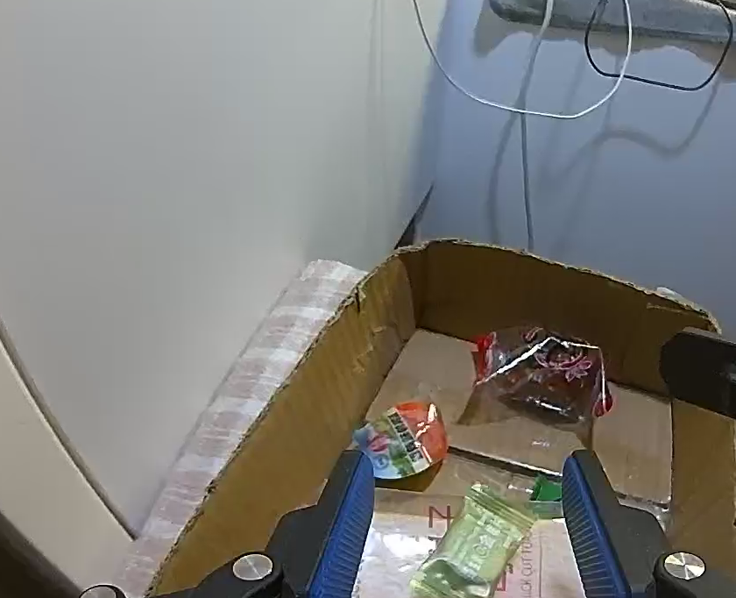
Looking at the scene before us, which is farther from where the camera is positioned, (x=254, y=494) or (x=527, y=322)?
(x=527, y=322)

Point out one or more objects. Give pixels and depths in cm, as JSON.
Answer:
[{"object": "green wrapped sweet", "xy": [474, 553], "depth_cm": 15.1}, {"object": "orange jelly cup", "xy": [404, 435], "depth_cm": 23.0}]

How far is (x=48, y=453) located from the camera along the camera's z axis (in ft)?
0.539

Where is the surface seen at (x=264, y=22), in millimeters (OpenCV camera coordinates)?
(-59, -142, 251)

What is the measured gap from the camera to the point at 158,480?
0.242 meters

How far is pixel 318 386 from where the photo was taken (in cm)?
22.1

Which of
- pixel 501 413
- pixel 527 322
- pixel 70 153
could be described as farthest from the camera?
pixel 527 322

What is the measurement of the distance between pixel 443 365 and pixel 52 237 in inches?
8.00

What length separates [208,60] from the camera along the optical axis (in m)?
0.220

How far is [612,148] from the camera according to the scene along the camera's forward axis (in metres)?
0.633

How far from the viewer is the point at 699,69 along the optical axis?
525mm

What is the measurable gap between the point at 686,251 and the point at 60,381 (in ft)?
2.468

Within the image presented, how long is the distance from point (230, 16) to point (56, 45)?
10.5 cm

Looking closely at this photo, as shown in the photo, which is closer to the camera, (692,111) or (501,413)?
(501,413)

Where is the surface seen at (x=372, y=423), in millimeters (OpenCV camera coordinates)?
(1, 56, 242)

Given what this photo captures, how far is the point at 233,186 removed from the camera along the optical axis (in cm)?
27.1

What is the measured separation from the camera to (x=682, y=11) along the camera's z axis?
0.492 meters

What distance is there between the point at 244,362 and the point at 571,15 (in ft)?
1.769
